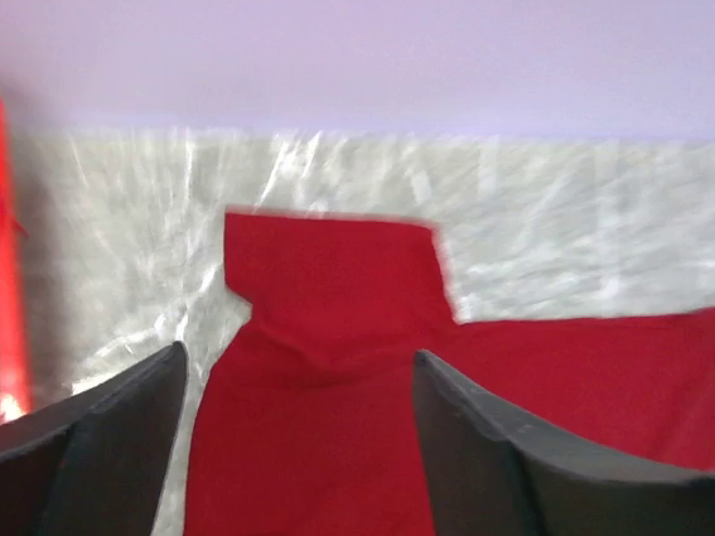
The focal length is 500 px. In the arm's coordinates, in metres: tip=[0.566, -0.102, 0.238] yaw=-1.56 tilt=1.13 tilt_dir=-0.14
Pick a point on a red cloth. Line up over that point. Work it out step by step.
Red cloth: pixel (309, 502)
Going straight down, the gripper lands at: (216, 390)
Offset right in the picture ≈ 0.071 m
Offset up in the picture ≈ -0.079 m
Picture right, in the arm's axes = (cos(yaw), sin(yaw)) = (cos(-1.56), sin(-1.56)) = (0.011, -1.000)
Picture up, in the arm's axes = (-sin(yaw), cos(yaw)) = (1.000, 0.011)
Move = offset right × picture right + offset up × picture up = 0.071 × (0.011, -1.000) + (-0.079) × (1.000, 0.011) = (-0.078, -0.072) m
New position = tip + move = (0.566, -0.102) + (-0.078, -0.072) = (0.488, -0.174) m
Distance to move = √((-0.078)² + (-0.072)²) = 0.106 m
Lined up before moving (within 0.02 m)? 0.106 ≥ 0.02, so no
